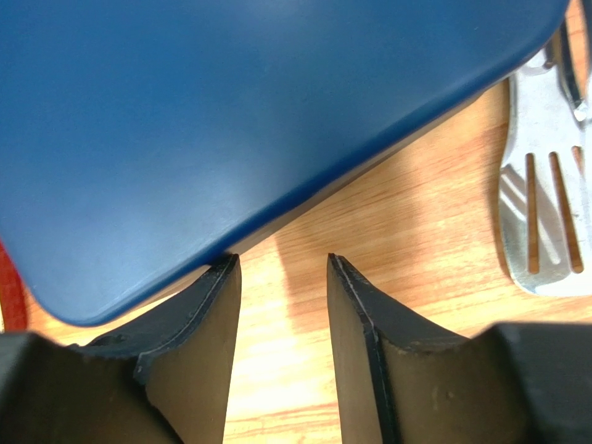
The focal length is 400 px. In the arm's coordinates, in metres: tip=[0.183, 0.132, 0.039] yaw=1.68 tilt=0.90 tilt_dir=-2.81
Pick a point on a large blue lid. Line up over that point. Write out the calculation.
Large blue lid: pixel (150, 121)
Spot straight below the gripper: (300, 258)
Offset right in the image ~ -0.029 m
Offset up in the image ~ 0.048 m
Image right, in the arm's axes = (cos(yaw), sin(yaw)) = (cos(1.68), sin(1.68)) = (-0.109, 0.994)
Image up, in the arm's axes = (-sin(yaw), cos(yaw)) = (-0.994, -0.109)
Move = offset right * image right + offset up * image up = -0.029 * (-0.109, 0.994) + 0.048 * (-0.994, -0.109) = (-0.045, -0.034) m
New position = tip + move = (0.183, 0.132) + (-0.045, -0.034) = (0.138, 0.098) m
Length of the move = sqrt((-0.045)**2 + (-0.034)**2) = 0.056 m
Lined up before moving (within 0.02 m)? 0.056 >= 0.02, so no
